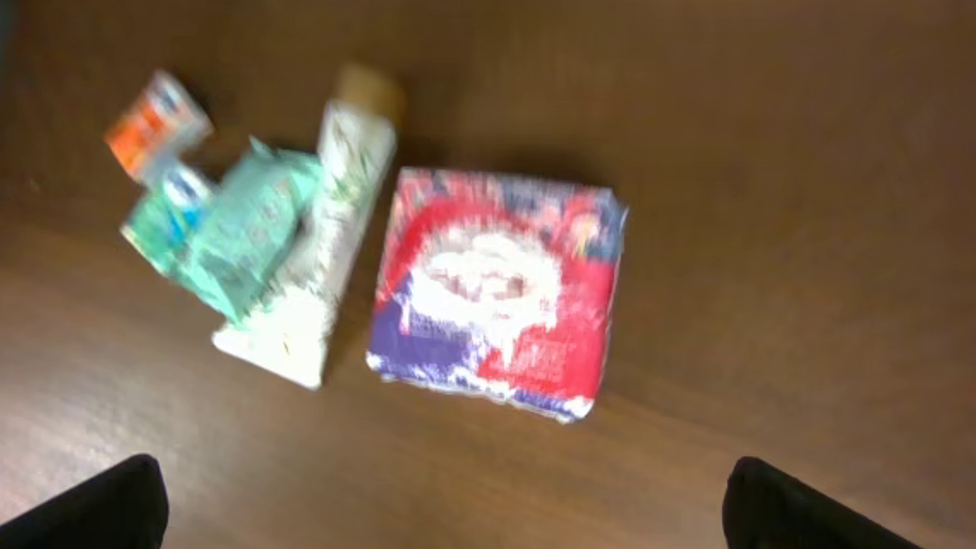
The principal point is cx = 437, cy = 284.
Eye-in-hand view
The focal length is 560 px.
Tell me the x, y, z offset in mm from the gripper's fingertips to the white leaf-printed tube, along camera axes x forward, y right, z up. 275, -104, -1
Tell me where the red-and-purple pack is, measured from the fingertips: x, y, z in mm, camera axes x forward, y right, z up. 209, 33, 38
